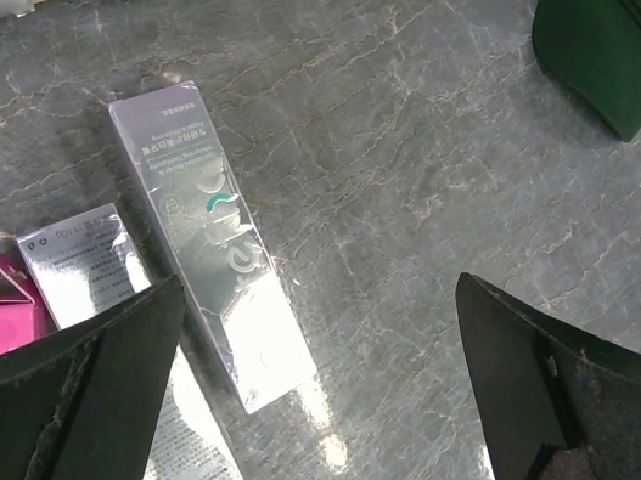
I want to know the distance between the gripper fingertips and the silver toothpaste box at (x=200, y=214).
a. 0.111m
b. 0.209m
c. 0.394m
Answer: a.
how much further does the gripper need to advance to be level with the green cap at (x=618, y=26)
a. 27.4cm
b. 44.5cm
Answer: a.
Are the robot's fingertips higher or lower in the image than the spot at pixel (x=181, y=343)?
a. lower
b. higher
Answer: b.
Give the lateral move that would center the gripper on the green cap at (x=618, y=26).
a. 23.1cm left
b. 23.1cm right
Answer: b.
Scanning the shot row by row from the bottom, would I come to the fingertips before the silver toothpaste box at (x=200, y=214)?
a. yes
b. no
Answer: a.
